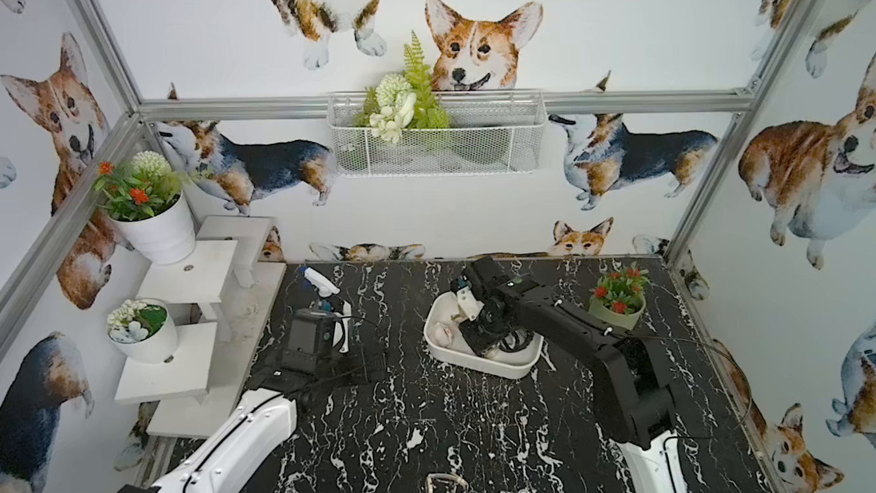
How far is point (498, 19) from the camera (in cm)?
85.9
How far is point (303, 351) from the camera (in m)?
0.67
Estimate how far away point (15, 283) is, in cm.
64.1
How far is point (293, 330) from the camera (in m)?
0.67
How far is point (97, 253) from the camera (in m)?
0.83
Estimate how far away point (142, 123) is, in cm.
93.7
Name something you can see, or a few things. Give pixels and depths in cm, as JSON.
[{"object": "green fern white flowers", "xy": [401, 103], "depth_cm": 79.9}, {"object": "large white flower pot", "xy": [142, 196], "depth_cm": 81.9}, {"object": "clear blue spray bottle", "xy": [312, 277], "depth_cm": 96.9}, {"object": "white stepped shelf", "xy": [187, 391], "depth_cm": 82.8}, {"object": "green pot red flowers", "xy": [617, 299], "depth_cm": 100.9}, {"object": "small white flower pot", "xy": [145, 330], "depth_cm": 80.8}]
